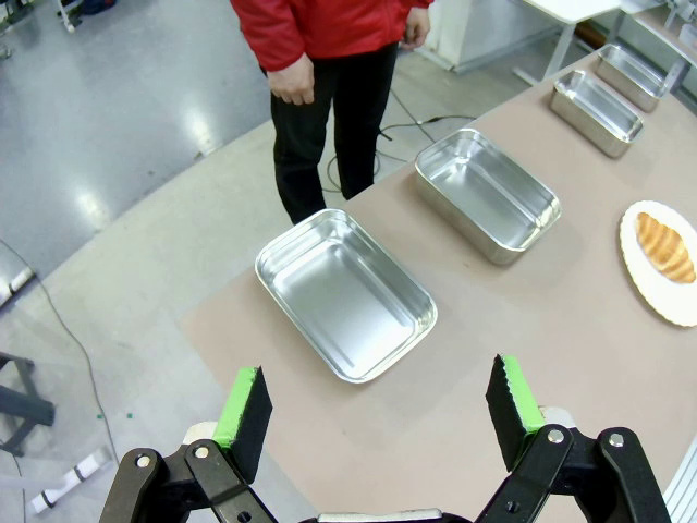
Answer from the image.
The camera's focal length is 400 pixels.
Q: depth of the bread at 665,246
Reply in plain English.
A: The distance from the camera to the bread at 665,246 is 46cm.
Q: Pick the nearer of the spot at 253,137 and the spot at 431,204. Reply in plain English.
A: Comparing the spot at 253,137 and the spot at 431,204, the smaller distance from the camera belongs to the spot at 431,204.
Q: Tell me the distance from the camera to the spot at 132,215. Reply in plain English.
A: The spot at 132,215 lies at roughly 160cm from the camera.
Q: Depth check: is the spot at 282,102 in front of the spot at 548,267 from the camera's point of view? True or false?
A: false
